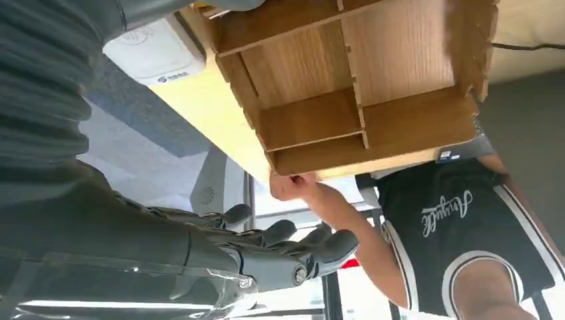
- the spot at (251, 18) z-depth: 23cm
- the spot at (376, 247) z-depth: 79cm
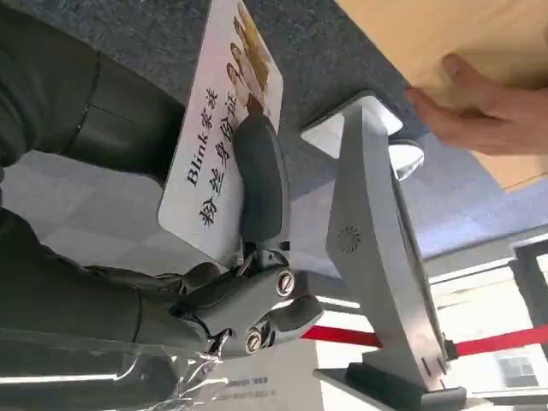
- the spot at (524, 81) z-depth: 30cm
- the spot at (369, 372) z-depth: 109cm
